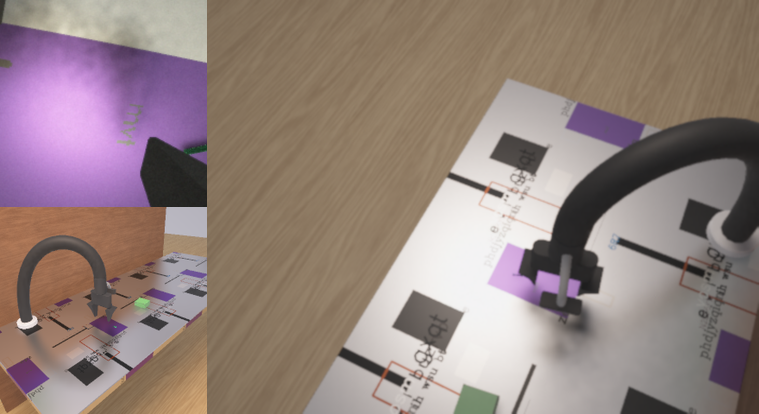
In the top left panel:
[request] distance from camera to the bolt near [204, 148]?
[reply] Approx. 14.4 cm.
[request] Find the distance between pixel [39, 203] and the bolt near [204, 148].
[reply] Approx. 7.8 cm.
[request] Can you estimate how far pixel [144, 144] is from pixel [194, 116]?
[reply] Approx. 2.5 cm.
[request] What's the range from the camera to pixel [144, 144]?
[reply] Approx. 13.9 cm.
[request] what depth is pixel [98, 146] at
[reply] Approx. 13.4 cm.
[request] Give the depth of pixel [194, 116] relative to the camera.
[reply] Approx. 13.8 cm.
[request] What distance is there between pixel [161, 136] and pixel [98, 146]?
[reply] Approx. 2.8 cm.
